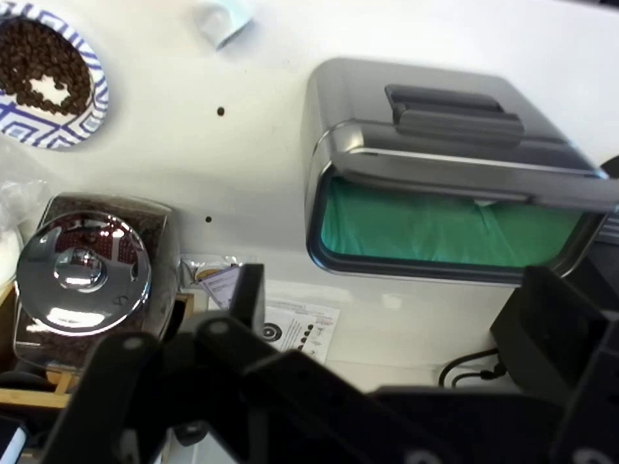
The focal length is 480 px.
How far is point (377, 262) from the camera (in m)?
0.42
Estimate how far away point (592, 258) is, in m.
0.60
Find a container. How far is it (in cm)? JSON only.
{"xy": [460, 208], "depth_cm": 50.2}
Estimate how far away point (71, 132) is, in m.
0.53
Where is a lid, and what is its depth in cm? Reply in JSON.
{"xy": [82, 283], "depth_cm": 47.9}
